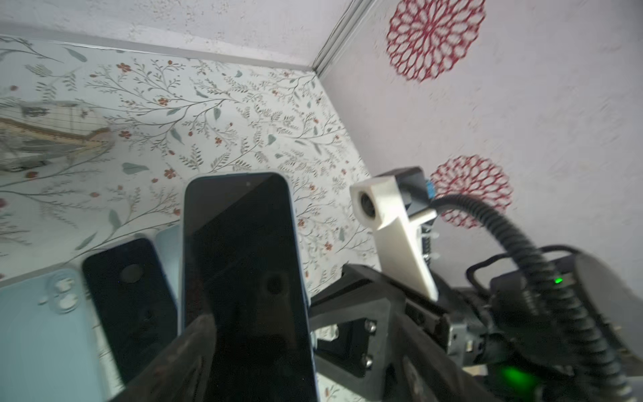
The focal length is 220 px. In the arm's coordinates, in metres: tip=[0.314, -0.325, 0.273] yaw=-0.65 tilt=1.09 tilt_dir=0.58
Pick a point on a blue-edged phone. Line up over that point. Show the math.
Blue-edged phone: at (242, 275)
Spot straight below the gripper: (261, 329)
Gap right in the picture ≈ -0.014 m
Gap up in the picture ≈ 0.027 m
Picture right, in the arm's axes = (cos(yaw), sin(yaw)) = (cos(-0.65), sin(-0.65)) = (0.796, -0.605)
Picture up, in the arm's axes = (-sin(yaw), cos(yaw)) = (0.605, 0.796)
Move = gap right * picture right + gap up * picture up = -0.014 * (0.796, -0.605) + 0.027 * (0.605, 0.796) = (0.005, 0.030) m
New position = tip + move = (0.314, -0.325) + (0.005, 0.030) = (0.319, -0.295) m
Distance to move = sqrt(0.005^2 + 0.030^2) = 0.030 m
Lined up to begin with (within 0.02 m)? 0.030 >= 0.02, so no
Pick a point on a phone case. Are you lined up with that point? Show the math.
Phone case: at (50, 366)
Spot straight below the gripper: (261, 329)
Gap right in the picture ≈ -0.124 m
Gap up in the picture ≈ -0.027 m
Picture right, in the arm's axes = (cos(yaw), sin(yaw)) = (cos(-0.65), sin(-0.65)) = (0.796, -0.605)
Picture up, in the arm's axes = (-sin(yaw), cos(yaw)) = (0.605, 0.796)
Move = gap right * picture right + gap up * picture up = -0.124 * (0.796, -0.605) + (-0.027) * (0.605, 0.796) = (-0.115, 0.054) m
New position = tip + move = (0.314, -0.325) + (-0.115, 0.054) = (0.199, -0.271) m
Distance to move = sqrt((-0.115)^2 + 0.054^2) = 0.127 m
Lined up (within 0.02 m)? 0.127 >= 0.02, so no
